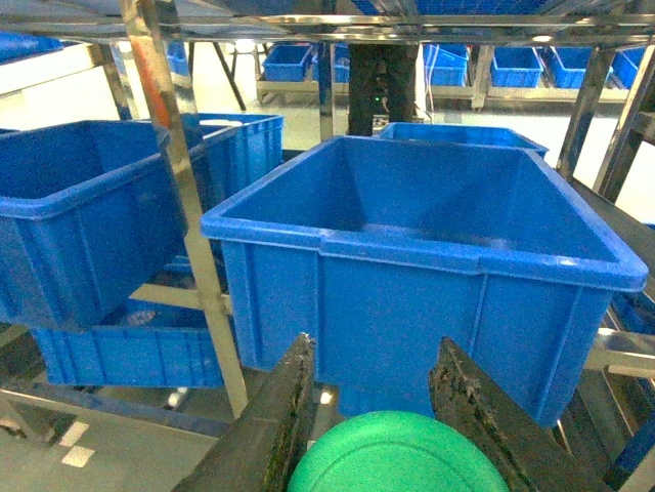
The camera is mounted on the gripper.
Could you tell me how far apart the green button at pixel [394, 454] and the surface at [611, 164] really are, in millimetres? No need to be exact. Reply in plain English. approx 1186 mm
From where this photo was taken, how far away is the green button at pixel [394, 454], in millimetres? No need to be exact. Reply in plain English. 68 mm, roughly.
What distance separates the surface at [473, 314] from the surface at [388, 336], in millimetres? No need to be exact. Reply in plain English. Estimated: 77 mm.
